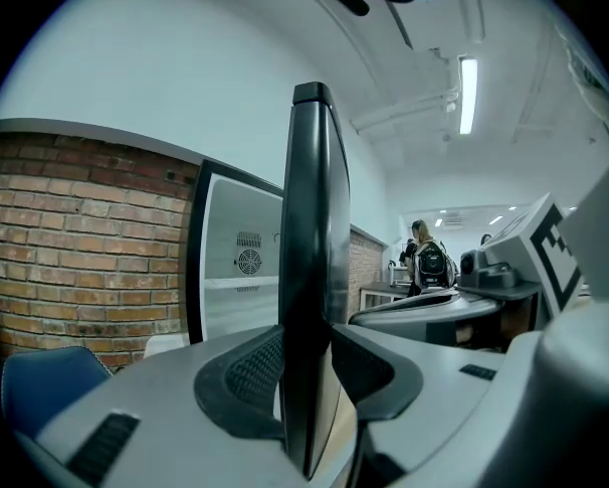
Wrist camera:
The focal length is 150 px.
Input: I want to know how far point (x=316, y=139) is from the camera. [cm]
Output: 11.0 cm
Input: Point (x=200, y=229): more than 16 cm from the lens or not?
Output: yes
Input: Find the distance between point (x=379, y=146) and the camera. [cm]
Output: 222.3 cm
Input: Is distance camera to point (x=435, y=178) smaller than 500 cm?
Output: yes
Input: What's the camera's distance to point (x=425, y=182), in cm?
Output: 235.7 cm
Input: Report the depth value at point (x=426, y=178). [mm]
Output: 2336 mm
